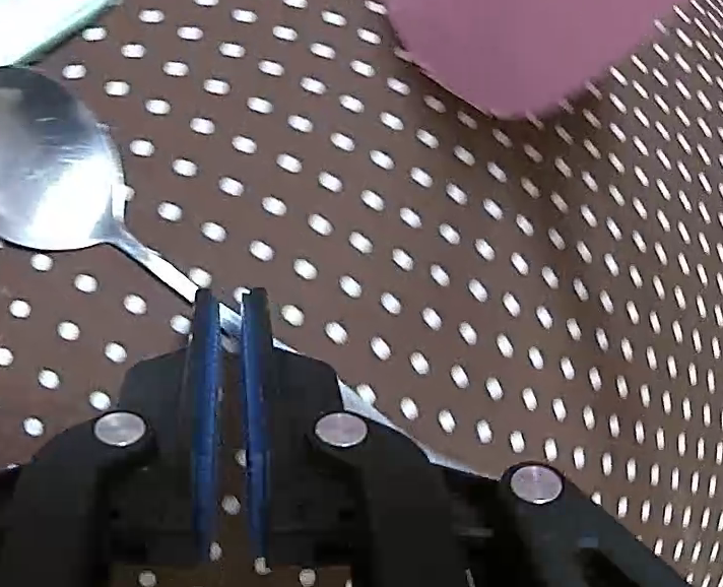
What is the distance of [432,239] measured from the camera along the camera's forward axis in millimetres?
181

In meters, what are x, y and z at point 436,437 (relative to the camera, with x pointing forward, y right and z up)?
(0.172, 0.022, -0.040)

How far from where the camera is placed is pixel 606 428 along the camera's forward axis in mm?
195

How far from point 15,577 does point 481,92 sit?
0.179 meters

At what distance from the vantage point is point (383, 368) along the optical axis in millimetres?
169

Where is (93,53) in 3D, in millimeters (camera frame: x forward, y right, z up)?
(152, -73, 65)

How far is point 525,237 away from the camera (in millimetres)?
194

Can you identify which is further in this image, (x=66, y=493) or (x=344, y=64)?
(x=344, y=64)

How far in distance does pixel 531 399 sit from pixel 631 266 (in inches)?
2.49

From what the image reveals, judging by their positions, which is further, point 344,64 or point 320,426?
point 344,64

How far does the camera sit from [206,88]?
6.42 inches

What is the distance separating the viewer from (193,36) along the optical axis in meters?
0.165

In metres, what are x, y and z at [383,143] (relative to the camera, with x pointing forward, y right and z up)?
(0.181, 0.007, 0.043)

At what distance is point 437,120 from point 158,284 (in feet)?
0.321

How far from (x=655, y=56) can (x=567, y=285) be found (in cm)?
12.1

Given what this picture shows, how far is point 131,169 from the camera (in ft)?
0.499

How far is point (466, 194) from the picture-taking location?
0.188m

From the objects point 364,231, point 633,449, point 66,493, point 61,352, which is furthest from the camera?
point 633,449

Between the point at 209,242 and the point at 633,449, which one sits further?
the point at 633,449

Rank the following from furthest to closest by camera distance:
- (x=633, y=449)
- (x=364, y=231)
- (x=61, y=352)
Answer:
1. (x=633, y=449)
2. (x=364, y=231)
3. (x=61, y=352)

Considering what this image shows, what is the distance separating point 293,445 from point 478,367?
0.105m

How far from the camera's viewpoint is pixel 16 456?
0.432 feet

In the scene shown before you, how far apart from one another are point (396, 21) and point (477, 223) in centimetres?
6.8
